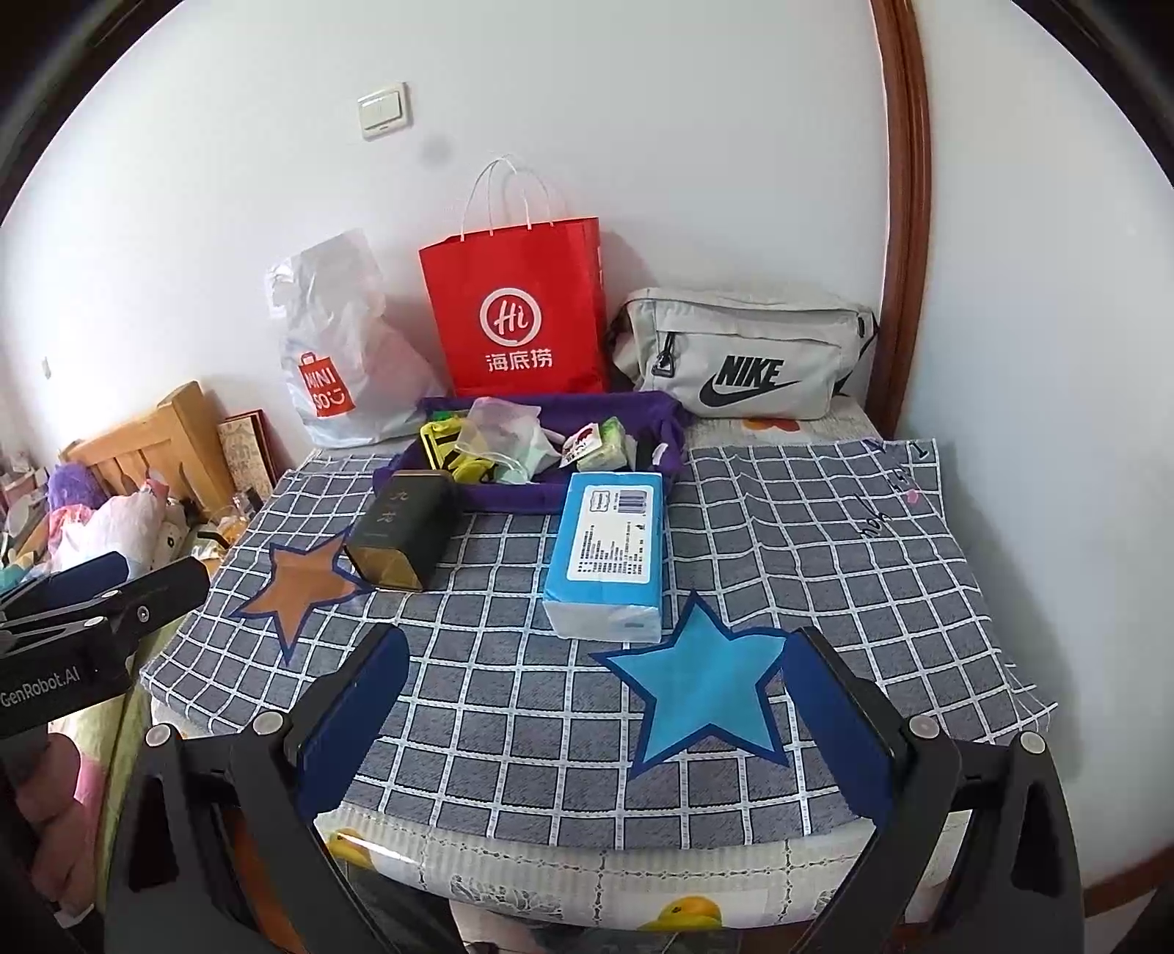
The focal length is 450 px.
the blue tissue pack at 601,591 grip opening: 0.089 m.
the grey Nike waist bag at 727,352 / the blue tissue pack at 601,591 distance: 0.384 m.
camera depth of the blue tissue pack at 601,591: 0.336 m.
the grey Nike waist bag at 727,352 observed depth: 0.559 m.
